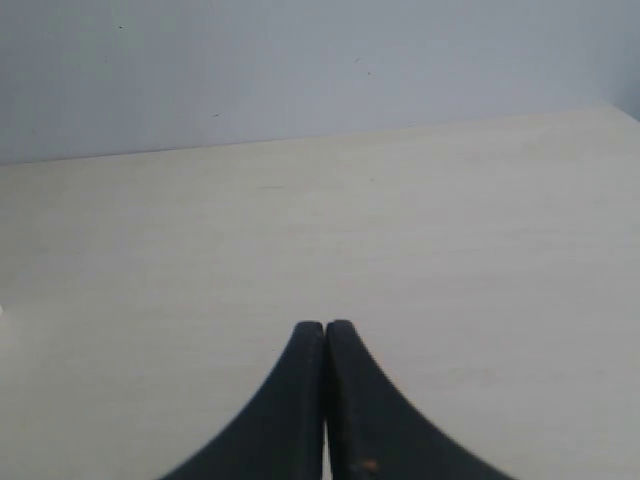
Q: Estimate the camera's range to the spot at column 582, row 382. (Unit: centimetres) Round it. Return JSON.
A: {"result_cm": 32}
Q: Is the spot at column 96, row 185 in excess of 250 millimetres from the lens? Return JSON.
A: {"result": true}
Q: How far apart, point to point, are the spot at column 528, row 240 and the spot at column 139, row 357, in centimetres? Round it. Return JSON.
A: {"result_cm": 35}
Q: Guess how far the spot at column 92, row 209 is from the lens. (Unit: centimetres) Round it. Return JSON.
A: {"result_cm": 57}
